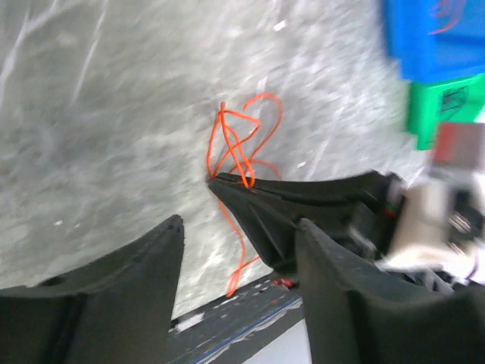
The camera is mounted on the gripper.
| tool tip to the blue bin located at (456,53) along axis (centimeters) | 26 |
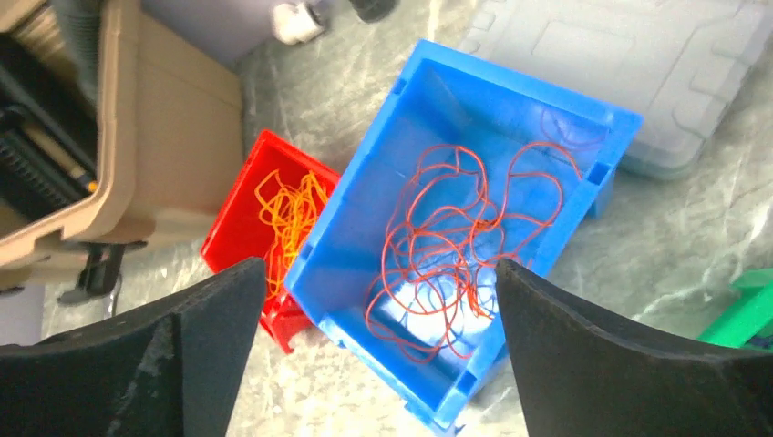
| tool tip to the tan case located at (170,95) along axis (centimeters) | 27 |
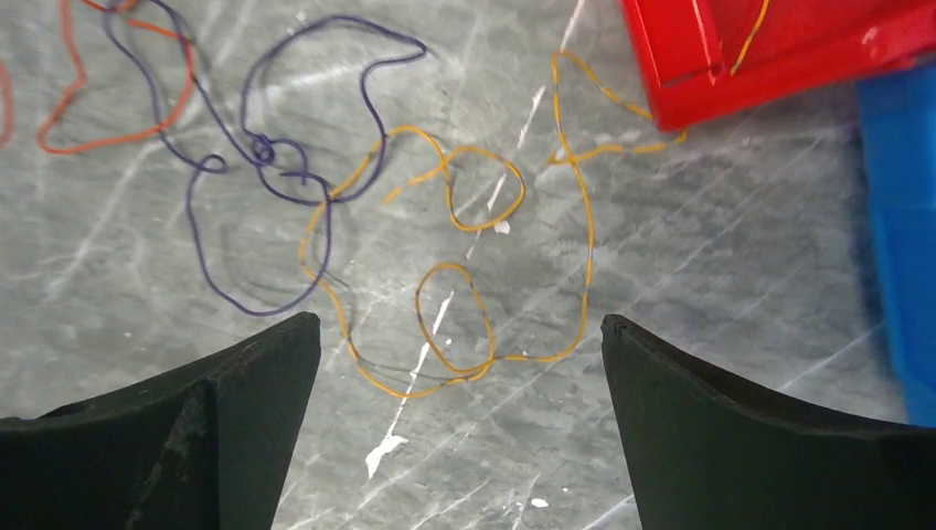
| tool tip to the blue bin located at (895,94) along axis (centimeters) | 5 |
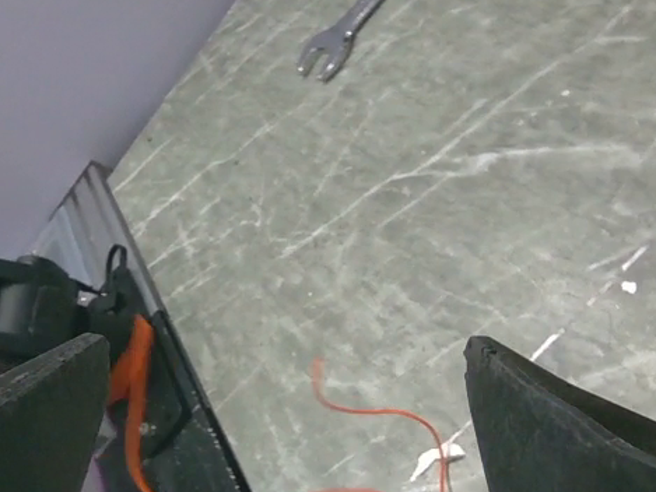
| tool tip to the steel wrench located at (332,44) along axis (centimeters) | 39 |
